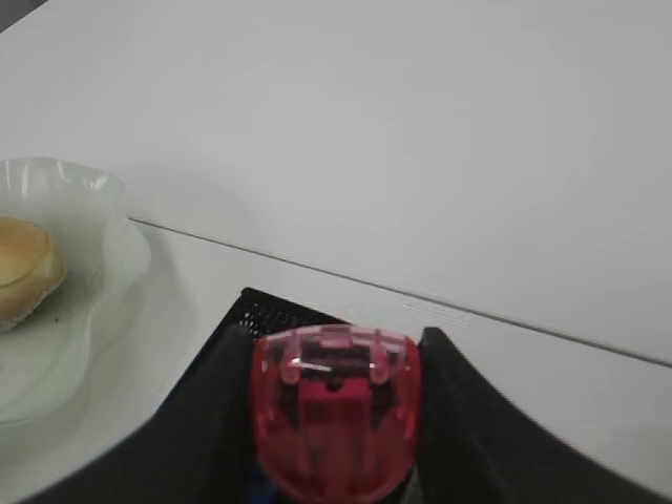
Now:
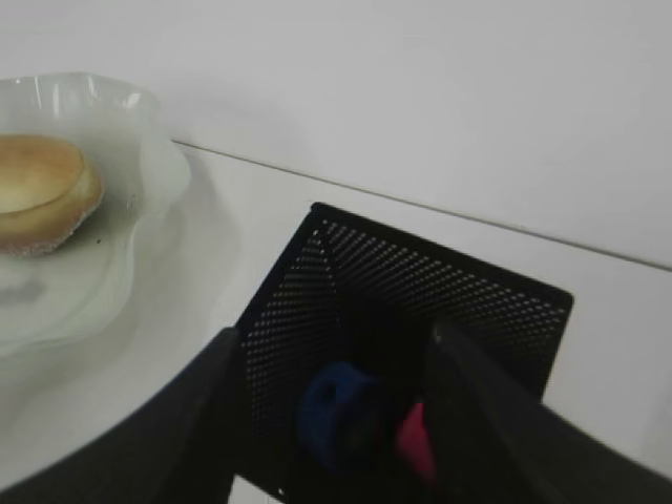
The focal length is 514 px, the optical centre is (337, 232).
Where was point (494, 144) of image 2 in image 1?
[435, 227]
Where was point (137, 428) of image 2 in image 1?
on the gripper
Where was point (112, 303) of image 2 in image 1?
[67, 383]
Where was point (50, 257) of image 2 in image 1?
[8, 336]
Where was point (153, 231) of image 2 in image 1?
[112, 310]
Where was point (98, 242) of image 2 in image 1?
[56, 320]
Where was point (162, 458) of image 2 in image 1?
on the gripper
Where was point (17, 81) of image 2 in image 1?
out of view
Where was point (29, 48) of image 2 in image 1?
[2, 130]
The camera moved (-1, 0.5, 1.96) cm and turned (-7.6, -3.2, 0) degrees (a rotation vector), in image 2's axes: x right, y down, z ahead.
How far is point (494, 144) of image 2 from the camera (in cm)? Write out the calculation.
In image 1: (435, 227)
Lens distortion: small
Without the rotation = (435, 227) rotated by (7.6, 3.2, 0) degrees = (466, 158)
Shift in x = 466 - 494 = -28 px
Pixels from centre = 466 - 337 = 129 px
Depth = (focal length * move right - pixels from centre * move ahead) / shift = (514 * (-1) - 129 * 1.96) / (-28) = (-514 - 252.84) / (-28) = -766.84 / (-28) = 27.4 cm
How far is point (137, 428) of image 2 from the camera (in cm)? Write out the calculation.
In image 1: it moves with the camera, so can't triangulate
Estimated depth ~ 7.6 cm
